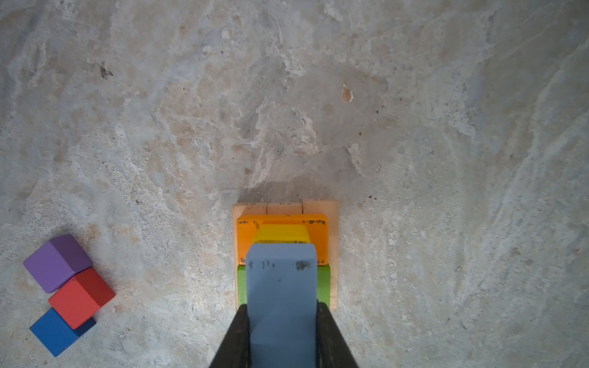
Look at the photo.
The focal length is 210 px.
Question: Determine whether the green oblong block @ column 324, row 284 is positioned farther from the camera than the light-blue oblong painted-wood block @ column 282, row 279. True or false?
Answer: True.

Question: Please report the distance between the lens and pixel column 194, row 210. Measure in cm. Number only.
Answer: 16.0

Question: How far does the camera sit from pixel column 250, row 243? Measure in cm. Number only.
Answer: 13.2

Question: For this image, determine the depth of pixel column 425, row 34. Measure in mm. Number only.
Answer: 139

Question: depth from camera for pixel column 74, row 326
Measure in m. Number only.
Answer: 0.161

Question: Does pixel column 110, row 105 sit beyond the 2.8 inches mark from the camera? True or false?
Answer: True.

